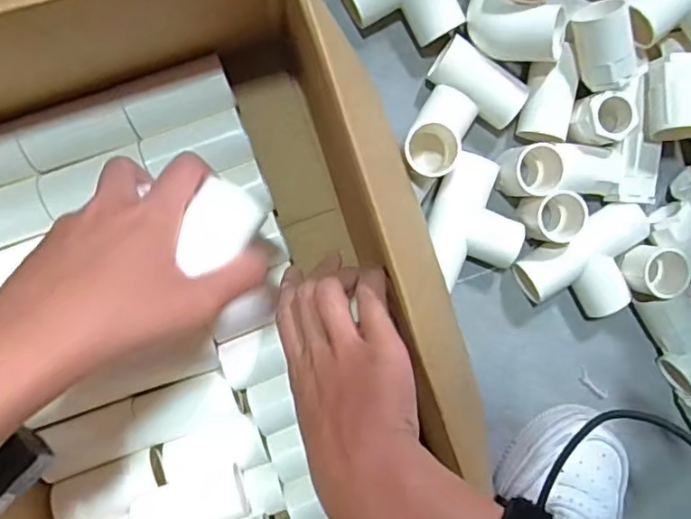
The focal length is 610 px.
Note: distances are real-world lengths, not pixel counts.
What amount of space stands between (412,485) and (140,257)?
15.7 centimetres

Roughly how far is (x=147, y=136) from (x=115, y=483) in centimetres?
23.2

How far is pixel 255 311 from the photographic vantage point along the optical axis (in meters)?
0.426

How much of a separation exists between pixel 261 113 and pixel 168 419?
22.3 cm

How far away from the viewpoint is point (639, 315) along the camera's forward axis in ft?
1.577

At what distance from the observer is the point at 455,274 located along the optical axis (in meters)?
0.446

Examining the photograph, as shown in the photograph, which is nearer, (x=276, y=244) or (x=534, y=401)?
(x=276, y=244)

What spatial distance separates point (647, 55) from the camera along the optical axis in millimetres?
432

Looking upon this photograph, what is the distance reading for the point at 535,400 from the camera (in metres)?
0.491

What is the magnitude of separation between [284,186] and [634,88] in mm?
266

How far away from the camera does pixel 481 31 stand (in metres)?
0.422

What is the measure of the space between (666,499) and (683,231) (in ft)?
0.707

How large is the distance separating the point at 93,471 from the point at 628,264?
16.19 inches

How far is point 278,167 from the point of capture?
0.447 meters

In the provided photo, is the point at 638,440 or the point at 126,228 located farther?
the point at 638,440

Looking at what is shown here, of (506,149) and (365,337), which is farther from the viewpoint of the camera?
(506,149)

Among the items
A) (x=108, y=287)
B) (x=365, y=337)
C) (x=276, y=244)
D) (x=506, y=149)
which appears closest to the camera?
(x=108, y=287)

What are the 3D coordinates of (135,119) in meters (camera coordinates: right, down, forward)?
(-0.136, -0.090, 0.400)

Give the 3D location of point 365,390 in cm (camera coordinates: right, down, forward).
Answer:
(1.0, 6.3, 29.5)

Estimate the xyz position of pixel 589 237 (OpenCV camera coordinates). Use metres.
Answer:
(0.193, -0.017, 0.472)

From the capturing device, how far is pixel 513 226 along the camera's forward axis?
17.27 inches

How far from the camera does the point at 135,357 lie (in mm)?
418

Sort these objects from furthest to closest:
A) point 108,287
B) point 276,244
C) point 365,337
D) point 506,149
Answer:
1. point 506,149
2. point 276,244
3. point 365,337
4. point 108,287
